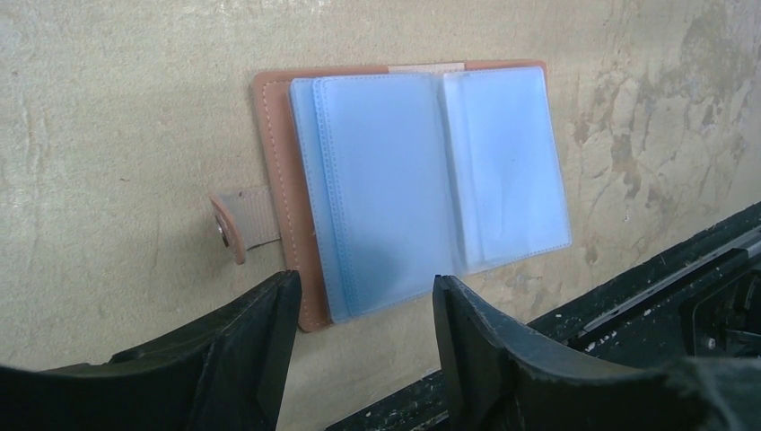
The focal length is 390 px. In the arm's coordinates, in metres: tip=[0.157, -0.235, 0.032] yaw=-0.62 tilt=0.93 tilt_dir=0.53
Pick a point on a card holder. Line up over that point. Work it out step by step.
Card holder: at (422, 180)
Where the gripper would land: (353, 276)
Gap right in the image ≈ 0.032 m
Gap up in the image ≈ 0.041 m
Image right, in the arm's axes = (cos(yaw), sin(yaw)) = (cos(-0.62), sin(-0.62)) = (0.814, -0.581)
Image up, in the arm's axes = (-sin(yaw), cos(yaw)) = (0.581, 0.814)
Move = gap right × image right + gap up × image up = 0.032 × (0.814, -0.581) + 0.041 × (0.581, 0.814) = (0.050, 0.015) m
Goal = tip + move = (0.157, -0.235) + (0.050, 0.015) = (0.207, -0.220) m
Distance to move = √(0.050² + 0.015²) = 0.052 m
Already lined up (within 0.02 m)? 0.052 ≥ 0.02, so no
